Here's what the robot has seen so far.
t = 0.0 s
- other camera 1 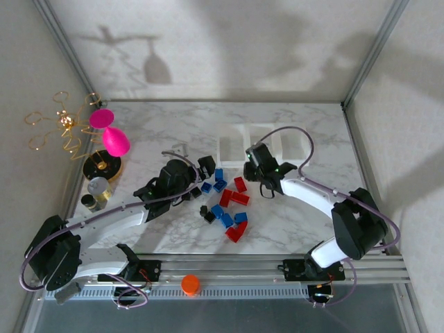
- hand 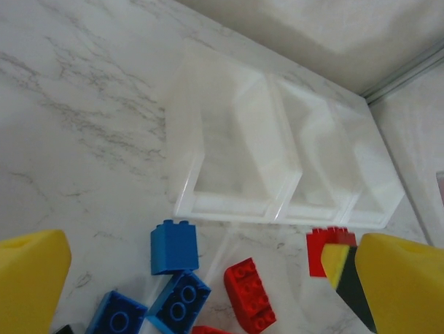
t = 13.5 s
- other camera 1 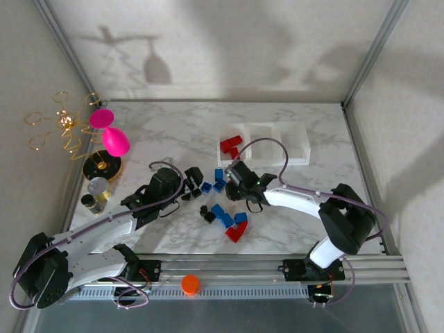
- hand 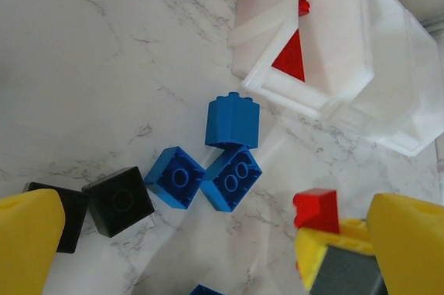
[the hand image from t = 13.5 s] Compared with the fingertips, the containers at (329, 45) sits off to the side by 12.3 cm to the right.
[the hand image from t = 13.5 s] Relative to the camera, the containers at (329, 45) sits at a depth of 33.2 cm.
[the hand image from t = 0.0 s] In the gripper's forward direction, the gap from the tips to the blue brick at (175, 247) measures 10.3 cm.
